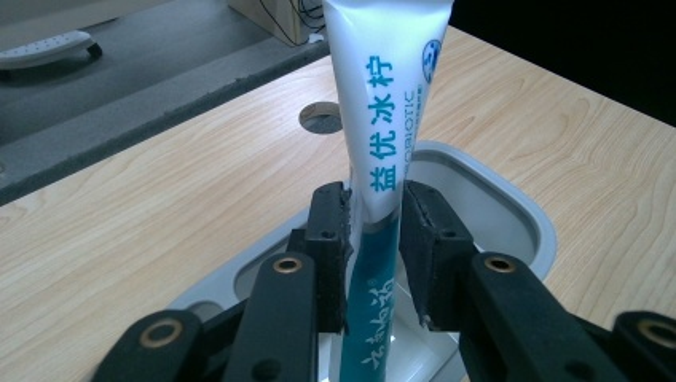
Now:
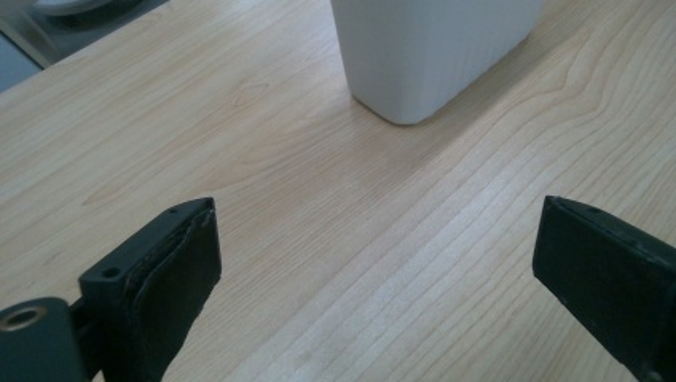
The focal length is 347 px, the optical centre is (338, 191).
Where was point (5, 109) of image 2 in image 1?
out of view
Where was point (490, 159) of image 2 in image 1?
out of view
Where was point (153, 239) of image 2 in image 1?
on the gripper
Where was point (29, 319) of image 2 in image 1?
on the gripper
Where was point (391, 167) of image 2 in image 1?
out of view
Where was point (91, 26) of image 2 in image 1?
[26, 83]
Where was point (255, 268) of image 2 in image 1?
out of view
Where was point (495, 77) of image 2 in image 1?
out of view
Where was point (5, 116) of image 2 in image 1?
out of view
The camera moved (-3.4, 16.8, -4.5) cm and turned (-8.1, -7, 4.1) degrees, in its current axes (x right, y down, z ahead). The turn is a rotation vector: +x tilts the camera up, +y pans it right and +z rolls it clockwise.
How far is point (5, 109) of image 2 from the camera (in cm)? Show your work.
Same point in image 1: out of view, so can't triangulate
Depth by eye ≈ 30.2 cm
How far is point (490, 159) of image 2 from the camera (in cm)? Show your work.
Same point in image 1: out of view, so can't triangulate
Depth by eye ≈ 21.0 cm
